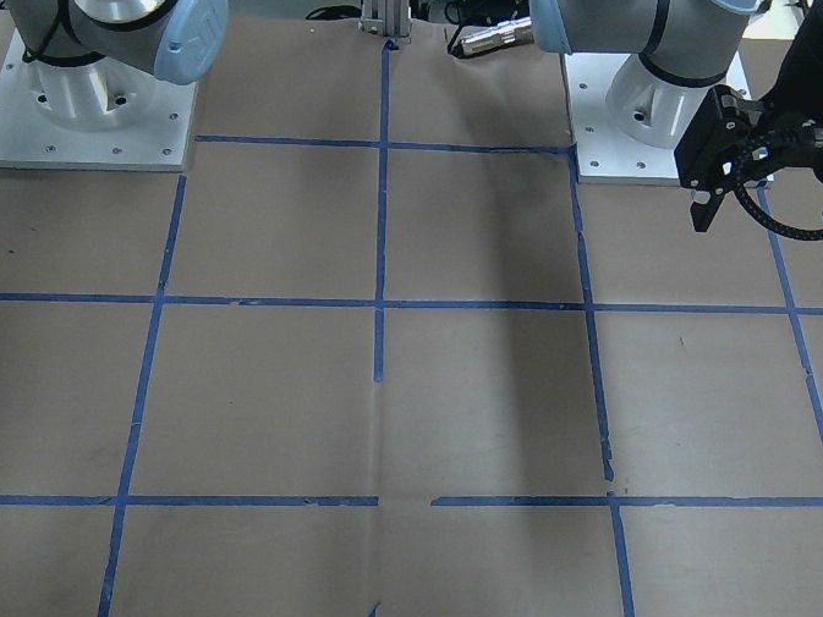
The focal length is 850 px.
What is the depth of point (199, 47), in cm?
91.7
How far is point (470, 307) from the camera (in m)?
0.977
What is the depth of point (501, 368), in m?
0.938
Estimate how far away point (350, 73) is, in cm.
115.3
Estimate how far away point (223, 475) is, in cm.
86.1
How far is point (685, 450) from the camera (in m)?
0.899
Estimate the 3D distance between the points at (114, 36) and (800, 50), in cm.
70.1
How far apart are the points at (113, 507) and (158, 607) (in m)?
0.112
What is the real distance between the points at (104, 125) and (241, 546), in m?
0.578
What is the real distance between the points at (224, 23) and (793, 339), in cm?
73.2
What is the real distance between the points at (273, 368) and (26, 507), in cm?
27.7
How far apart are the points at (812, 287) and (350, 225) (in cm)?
55.5
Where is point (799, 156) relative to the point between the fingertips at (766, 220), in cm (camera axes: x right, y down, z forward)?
-1.0, -2.3, -7.8
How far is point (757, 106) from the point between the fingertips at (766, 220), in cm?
11.0
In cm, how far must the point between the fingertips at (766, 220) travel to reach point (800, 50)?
14.1
